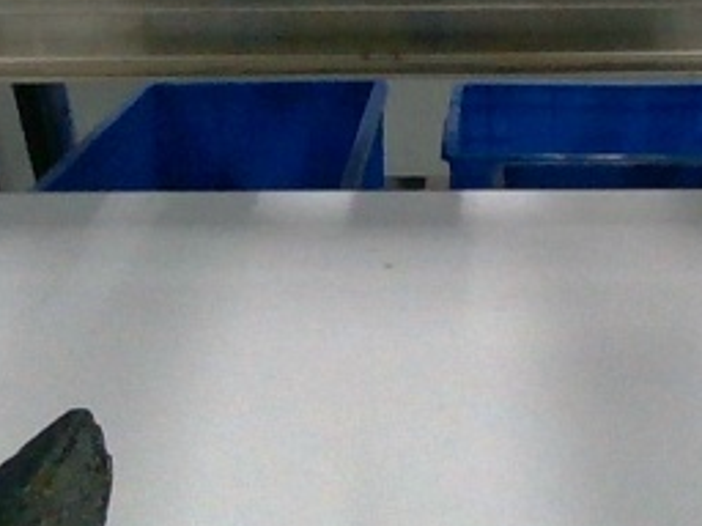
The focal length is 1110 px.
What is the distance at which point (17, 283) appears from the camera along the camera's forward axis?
52.2 cm

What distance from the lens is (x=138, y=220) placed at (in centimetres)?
56.3

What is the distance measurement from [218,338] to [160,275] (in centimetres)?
5.8

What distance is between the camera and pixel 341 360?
1.501 feet

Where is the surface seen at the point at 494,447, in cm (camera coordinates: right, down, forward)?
(5.4, 6.8, 40.9)

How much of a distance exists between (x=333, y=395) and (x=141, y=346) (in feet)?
0.293

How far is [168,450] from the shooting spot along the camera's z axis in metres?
0.421

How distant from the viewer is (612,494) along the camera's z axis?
15.09 inches

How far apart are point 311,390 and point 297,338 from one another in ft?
0.117

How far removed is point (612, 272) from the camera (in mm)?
496

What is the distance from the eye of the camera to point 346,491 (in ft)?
1.300

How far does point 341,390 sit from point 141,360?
87 millimetres

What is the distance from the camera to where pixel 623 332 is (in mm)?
458

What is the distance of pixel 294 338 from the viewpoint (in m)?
0.472

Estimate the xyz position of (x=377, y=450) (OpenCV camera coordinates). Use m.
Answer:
(0.011, 0.069, 0.412)

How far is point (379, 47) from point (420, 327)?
0.126 metres

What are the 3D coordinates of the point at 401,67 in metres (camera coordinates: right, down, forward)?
(0.023, -0.089, 0.495)
